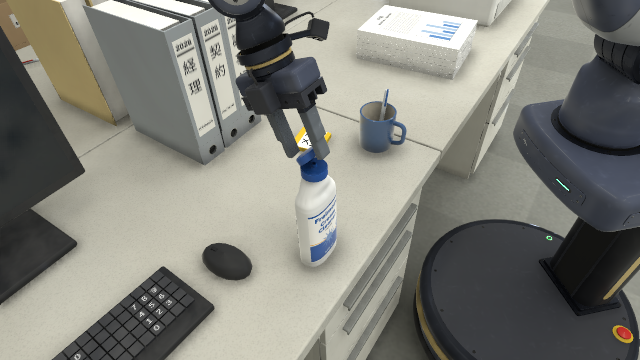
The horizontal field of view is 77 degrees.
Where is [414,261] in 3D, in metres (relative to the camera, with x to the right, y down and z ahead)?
(0.364, 0.314, 1.555)

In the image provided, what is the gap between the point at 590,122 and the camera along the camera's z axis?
678 millimetres

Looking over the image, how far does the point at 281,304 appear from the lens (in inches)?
25.65

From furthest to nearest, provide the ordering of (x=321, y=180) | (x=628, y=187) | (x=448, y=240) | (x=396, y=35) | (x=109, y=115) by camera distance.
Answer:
(x=448, y=240), (x=396, y=35), (x=109, y=115), (x=628, y=187), (x=321, y=180)

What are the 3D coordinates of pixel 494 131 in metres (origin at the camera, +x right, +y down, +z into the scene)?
(0.830, -0.231, 1.918)

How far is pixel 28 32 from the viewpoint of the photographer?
973mm

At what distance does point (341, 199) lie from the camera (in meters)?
0.815

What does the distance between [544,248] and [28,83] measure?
1.382m

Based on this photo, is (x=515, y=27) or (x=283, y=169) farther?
(x=515, y=27)

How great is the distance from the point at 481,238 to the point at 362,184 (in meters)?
0.661

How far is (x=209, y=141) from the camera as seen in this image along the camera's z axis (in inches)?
34.83

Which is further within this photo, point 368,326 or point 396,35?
point 396,35

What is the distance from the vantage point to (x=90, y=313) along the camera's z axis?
65.0 centimetres

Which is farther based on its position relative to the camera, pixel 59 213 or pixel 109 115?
pixel 109 115

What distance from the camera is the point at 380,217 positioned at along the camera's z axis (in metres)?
0.778

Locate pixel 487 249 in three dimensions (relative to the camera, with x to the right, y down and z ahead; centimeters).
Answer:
(53.0, 22.0, 127.6)

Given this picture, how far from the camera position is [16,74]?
2.062 feet

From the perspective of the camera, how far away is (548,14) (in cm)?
317.2

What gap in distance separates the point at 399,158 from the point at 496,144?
1.358 metres

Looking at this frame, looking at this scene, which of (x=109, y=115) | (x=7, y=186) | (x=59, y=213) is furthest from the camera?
(x=109, y=115)

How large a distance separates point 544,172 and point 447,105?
37.0 cm

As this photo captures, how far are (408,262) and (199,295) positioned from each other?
1055 mm

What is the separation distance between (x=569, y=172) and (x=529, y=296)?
62.1 cm
